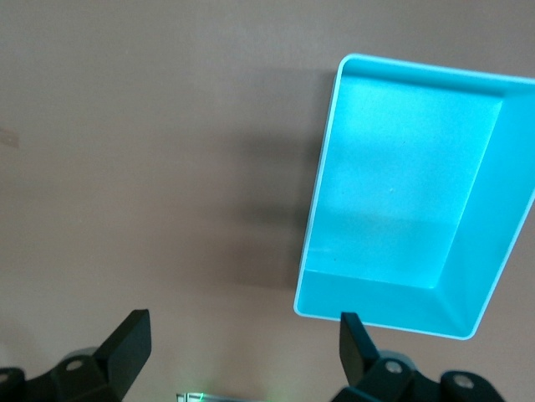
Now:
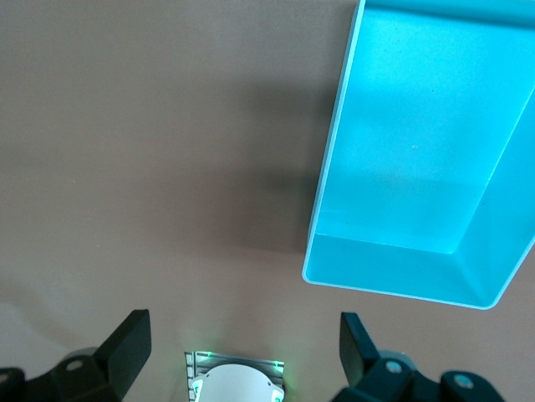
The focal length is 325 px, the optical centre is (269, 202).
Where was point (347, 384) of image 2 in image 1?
on the gripper
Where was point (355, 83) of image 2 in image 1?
[338, 135]
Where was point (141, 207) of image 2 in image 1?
[142, 246]
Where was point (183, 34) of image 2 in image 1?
[189, 94]
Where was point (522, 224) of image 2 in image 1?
[490, 257]
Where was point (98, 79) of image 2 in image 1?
[111, 130]
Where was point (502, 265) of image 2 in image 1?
[476, 296]
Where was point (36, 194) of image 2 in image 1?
[42, 234]
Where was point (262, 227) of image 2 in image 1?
[256, 264]
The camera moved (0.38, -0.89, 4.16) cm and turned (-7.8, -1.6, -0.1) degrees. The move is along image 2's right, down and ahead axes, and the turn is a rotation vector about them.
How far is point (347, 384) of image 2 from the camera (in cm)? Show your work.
In image 1: it moves with the camera, so can't triangulate
Depth by eye ≈ 63.8 cm
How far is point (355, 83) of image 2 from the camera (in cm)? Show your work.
In image 1: (338, 135)
Lens distortion: small
With the camera's turn undone = (338, 135) rotated by (7.8, 1.6, 0.1) degrees = (351, 87)
Disparity in x = 351 − 355 = -4 px, too small to triangulate
Depth by eye ≈ 38.7 cm
